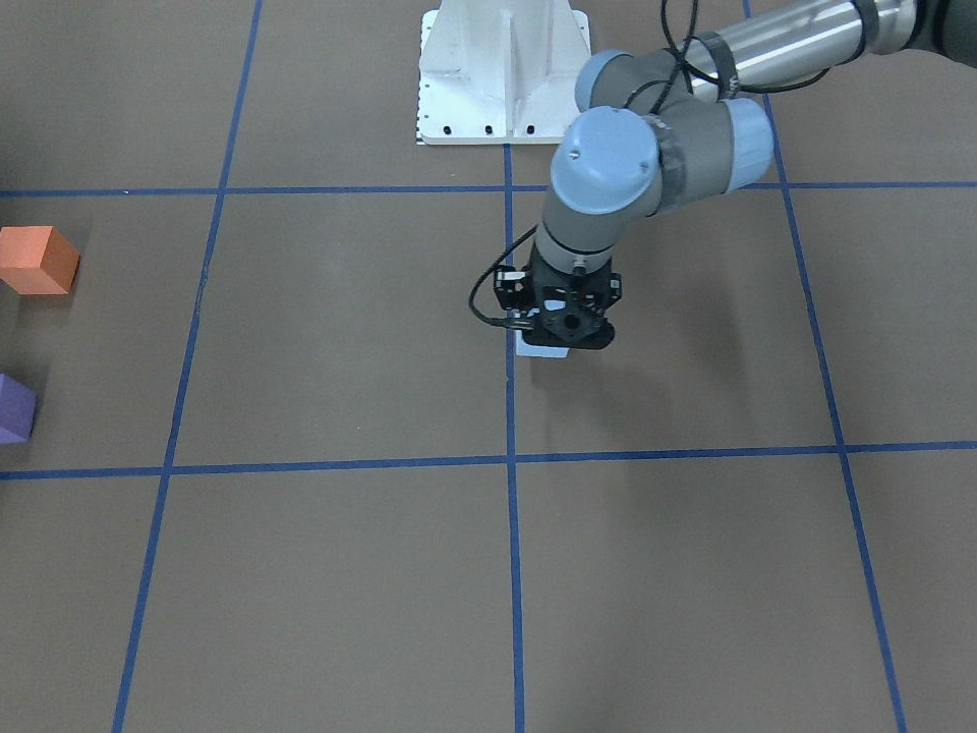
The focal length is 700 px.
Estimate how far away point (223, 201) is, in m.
0.967
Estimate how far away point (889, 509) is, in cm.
83.4
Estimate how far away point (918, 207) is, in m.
1.019
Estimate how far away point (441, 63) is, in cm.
104.6
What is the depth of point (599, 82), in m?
0.673
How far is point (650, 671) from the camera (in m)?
0.746
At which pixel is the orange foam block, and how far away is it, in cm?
(30, 260), 84.4 cm
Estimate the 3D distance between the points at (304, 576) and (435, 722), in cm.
20.9
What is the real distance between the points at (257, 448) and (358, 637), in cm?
25.0
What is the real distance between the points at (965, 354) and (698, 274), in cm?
36.2
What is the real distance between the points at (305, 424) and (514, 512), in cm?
27.3
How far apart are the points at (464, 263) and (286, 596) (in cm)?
46.4
